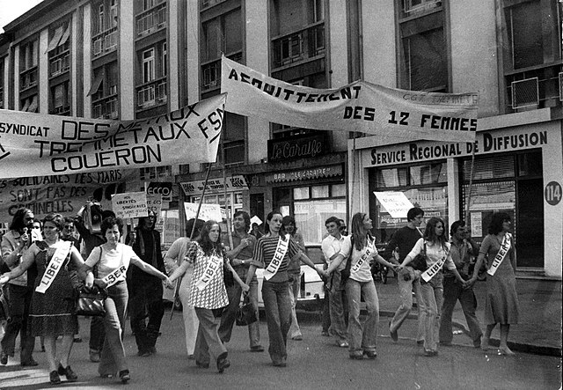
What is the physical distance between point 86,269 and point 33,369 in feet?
5.04

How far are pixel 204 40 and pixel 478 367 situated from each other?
4.89 meters

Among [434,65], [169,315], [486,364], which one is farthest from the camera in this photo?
[169,315]

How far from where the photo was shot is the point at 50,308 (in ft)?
21.5

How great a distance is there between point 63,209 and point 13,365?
206 centimetres

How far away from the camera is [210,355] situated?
6.93 m

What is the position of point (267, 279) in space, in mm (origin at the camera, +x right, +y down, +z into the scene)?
(-143, 883, 6996)

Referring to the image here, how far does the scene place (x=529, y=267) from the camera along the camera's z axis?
6406 mm

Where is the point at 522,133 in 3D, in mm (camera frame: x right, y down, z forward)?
(2751, -704, 7648)

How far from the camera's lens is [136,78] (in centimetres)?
846

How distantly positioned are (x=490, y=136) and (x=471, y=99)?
1.54 feet

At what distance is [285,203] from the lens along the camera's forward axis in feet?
24.4

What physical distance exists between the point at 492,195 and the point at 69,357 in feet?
16.9

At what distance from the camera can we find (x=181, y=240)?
721 cm

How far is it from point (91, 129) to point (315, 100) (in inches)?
99.4

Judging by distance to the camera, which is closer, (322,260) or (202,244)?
(202,244)

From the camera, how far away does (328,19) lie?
760 cm

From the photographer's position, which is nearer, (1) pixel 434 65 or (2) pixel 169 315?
(1) pixel 434 65

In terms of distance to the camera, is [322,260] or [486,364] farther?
[322,260]

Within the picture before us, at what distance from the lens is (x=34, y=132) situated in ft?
24.4

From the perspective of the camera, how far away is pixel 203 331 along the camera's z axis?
6.70 meters

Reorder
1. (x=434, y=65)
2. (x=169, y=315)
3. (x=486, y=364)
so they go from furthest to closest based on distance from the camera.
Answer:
(x=169, y=315) → (x=434, y=65) → (x=486, y=364)

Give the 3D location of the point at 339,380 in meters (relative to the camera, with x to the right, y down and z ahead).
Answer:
(0.54, 1.72, 6.20)
